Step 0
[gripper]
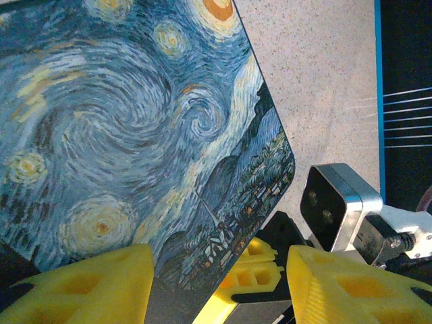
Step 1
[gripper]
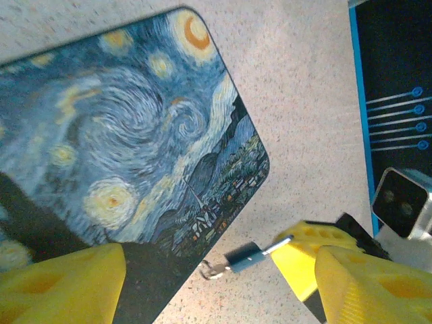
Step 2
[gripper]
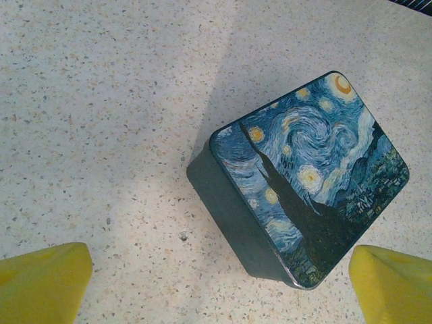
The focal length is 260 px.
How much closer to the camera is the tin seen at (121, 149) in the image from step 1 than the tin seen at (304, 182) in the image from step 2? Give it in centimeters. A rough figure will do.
8
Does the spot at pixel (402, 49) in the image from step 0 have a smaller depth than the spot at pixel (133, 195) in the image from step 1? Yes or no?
no
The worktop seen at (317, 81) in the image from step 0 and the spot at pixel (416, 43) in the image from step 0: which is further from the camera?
spot at pixel (416, 43) in the image from step 0
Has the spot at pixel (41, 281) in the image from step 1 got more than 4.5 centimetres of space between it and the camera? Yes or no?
yes
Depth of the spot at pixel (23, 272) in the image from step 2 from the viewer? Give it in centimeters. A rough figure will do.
7
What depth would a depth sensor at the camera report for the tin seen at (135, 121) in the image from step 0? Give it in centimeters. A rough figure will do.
9
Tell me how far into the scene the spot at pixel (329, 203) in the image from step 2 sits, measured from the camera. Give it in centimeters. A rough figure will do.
20
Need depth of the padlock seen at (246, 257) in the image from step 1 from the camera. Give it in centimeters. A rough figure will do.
18
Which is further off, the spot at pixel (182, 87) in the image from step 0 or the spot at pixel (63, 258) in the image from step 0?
spot at pixel (182, 87) in the image from step 0
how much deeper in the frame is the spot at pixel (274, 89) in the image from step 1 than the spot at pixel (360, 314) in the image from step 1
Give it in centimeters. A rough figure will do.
28
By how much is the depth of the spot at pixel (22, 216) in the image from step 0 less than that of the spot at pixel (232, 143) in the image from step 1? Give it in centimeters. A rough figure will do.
10
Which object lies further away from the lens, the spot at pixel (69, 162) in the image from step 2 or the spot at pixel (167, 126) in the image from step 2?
spot at pixel (167, 126) in the image from step 2
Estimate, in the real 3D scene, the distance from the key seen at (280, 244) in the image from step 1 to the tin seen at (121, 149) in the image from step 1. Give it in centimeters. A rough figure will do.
12
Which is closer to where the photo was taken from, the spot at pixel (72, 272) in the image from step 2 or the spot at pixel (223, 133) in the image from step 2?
spot at pixel (72, 272) in the image from step 2
